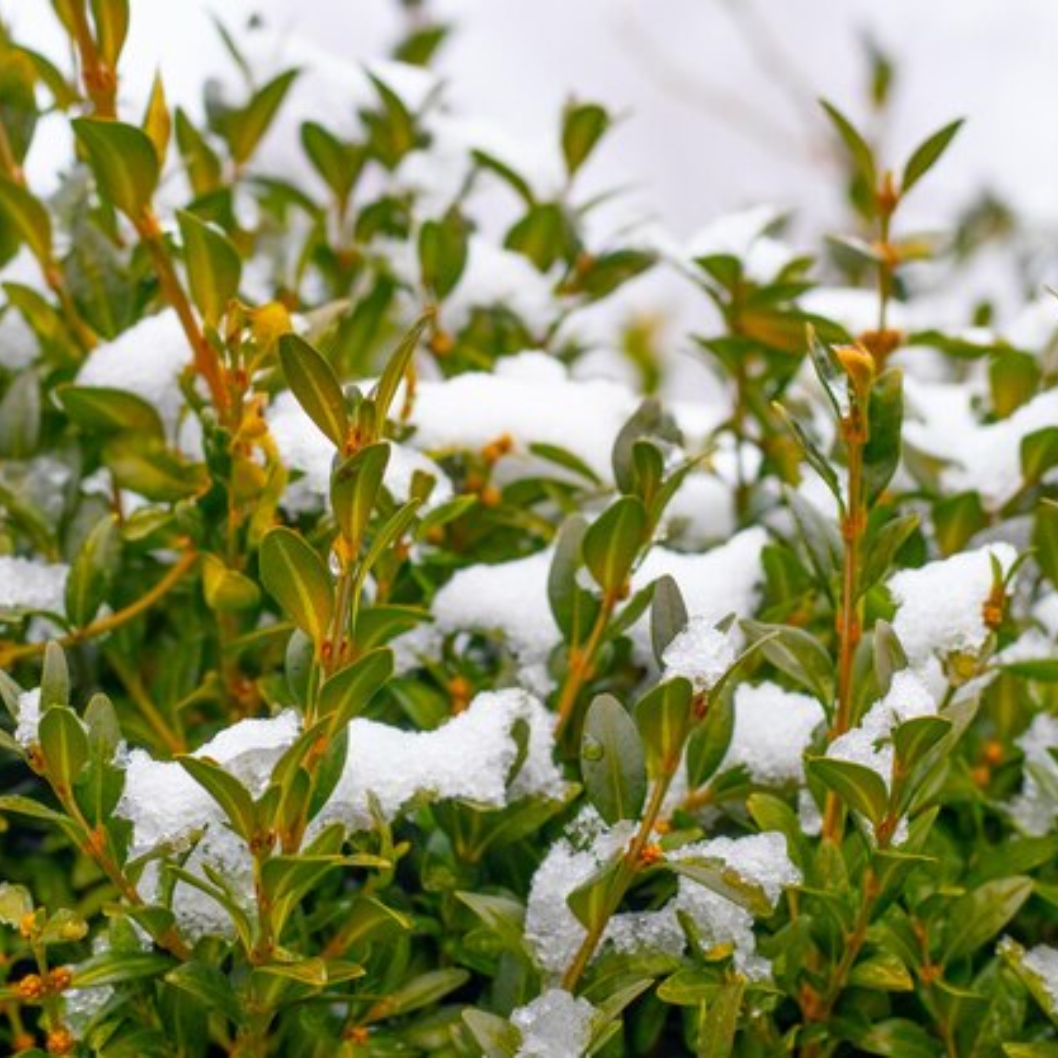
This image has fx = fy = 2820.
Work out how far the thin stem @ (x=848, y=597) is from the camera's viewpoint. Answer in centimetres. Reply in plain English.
Looks like 36.2 centimetres.

